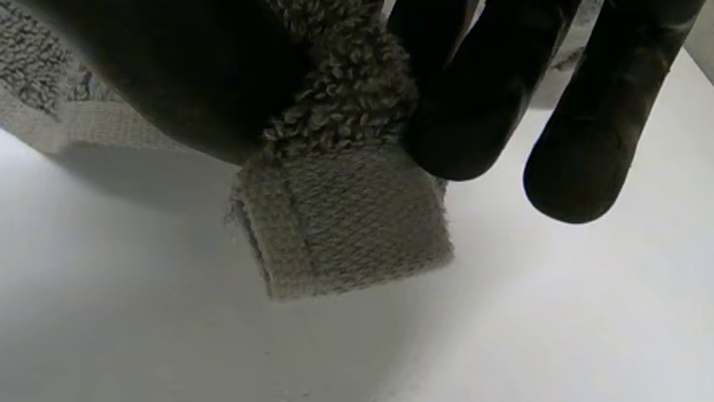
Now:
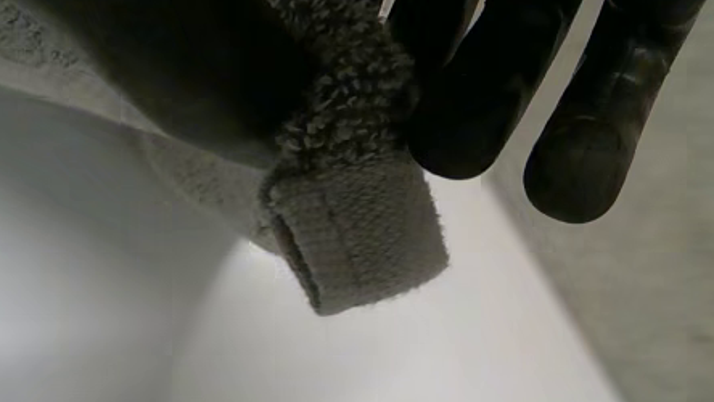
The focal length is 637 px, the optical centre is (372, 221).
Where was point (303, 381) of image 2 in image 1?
[623, 319]
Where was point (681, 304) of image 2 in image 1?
out of view
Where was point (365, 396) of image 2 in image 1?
[693, 345]
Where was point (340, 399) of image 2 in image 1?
[668, 346]
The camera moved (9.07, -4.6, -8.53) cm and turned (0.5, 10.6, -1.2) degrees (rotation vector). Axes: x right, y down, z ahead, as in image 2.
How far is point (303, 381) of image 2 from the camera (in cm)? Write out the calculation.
Match in image 1: (623, 319)
Lens distortion: small
Corrected for the turn = (623, 319) rotated by (-0.5, -10.6, 1.2) degrees = (493, 323)
Parallax in x = 493 − 303 = 190 px
Pixels from centre = 493 − 372 = 121 px
Depth = (focal length × move right − pixels from centre × move ahead) ÷ parallax = (637 × 9.07 − 121 × (-8.53)) ÷ 190 = (5777.59 − (-1032.13)) ÷ 190 = 6809.72 ÷ 190 = 35.8 cm
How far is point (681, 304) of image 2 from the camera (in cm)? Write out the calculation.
Match in image 1: out of view, so can't triangulate
Depth by eye ≈ 61.0 cm
